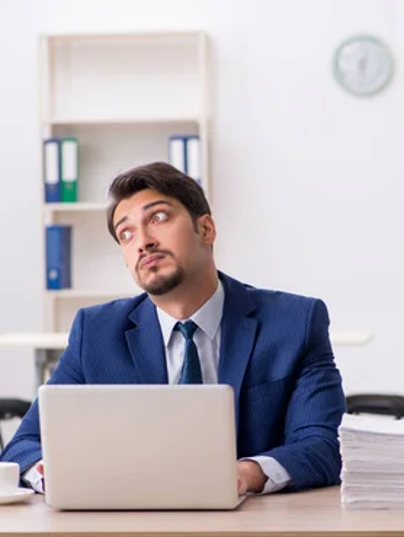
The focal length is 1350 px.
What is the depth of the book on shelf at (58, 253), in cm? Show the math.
Edges: (58, 224), (58, 290)
Physical size ≈ 32.3 cm
Size in pixels = 290 − 224 = 66 px
Distance = focal length × physical size / size in pixels = 1350 × 32.3 / 66 = 660.7 cm
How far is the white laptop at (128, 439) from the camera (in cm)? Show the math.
Edges: (41, 447), (235, 447)
Physical size ≈ 30.0 cm
Size in pixels = 235 − 41 = 194 px
Distance = focal length × physical size / size in pixels = 1350 × 30.0 / 194 = 208.8 cm
